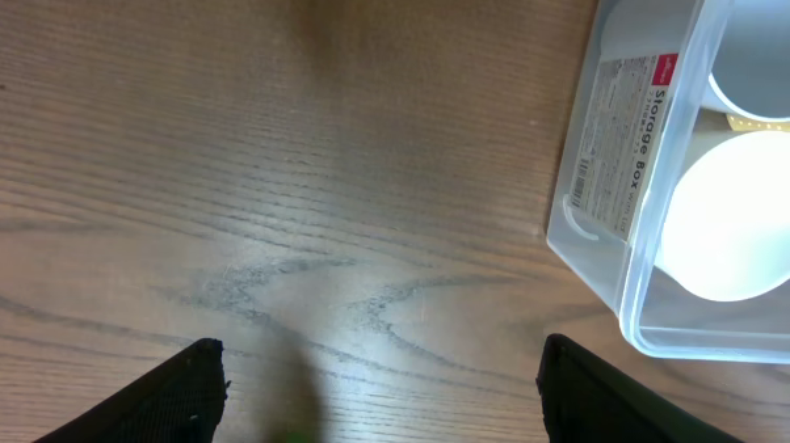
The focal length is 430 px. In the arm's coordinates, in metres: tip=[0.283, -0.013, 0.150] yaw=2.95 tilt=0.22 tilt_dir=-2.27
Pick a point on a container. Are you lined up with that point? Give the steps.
Container: pixel (663, 8)
Going straight down, the gripper lands at: (342, 193)
Offset right in the image ~ 0.134 m
Offset up in the image ~ 0.093 m
Image right, in the arm's axes = (cos(yaw), sin(yaw)) = (cos(2.95), sin(2.95)) = (-0.982, 0.190)
Image up, in the arm's axes = (-sin(yaw), cos(yaw)) = (-0.190, -0.982)
Move = offset right * image right + offset up * image up = 0.134 * (-0.982, 0.190) + 0.093 * (-0.190, -0.982) = (-0.149, -0.066) m
Target = tip + move = (0.283, -0.013) + (-0.149, -0.066) = (0.134, -0.079) m
Distance to move = sqrt((-0.149)**2 + (-0.066)**2) = 0.163 m
Lined up (within 0.02 m)? 0.163 >= 0.02, so no
